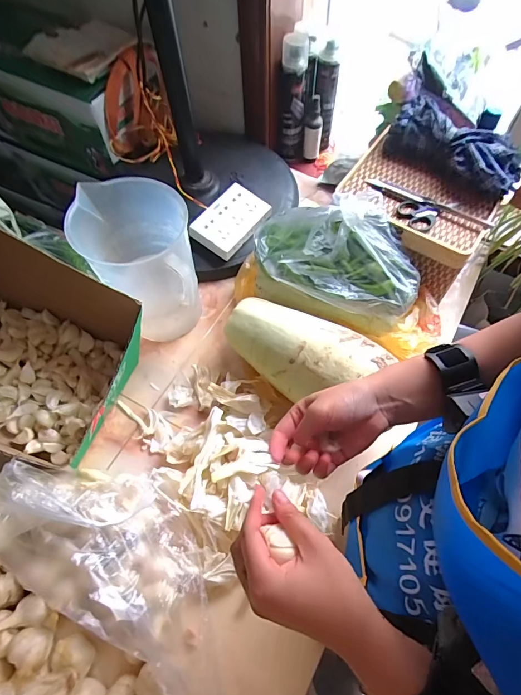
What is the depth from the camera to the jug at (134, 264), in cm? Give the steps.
Edge pixels: (146, 178), (146, 340)
Physical size across the line of sight: about 25.8 cm
Size in the image = 340 - 178 = 162 px
Focal length: about 380 px
Distance = focal length * physical size / size in the image = 380 * 25.8 / 162 = 60.5 cm
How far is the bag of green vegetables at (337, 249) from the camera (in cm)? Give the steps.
Edge pixels: (261, 270), (418, 271)
Physical size across the line of sight: about 24.1 cm
Size in the image = sqrt((418 - 261)^2 + (271 - 270)^2) = 157 px
Distance = focal length * physical size / size in the image = 380 * 24.1 / 157 = 58.3 cm
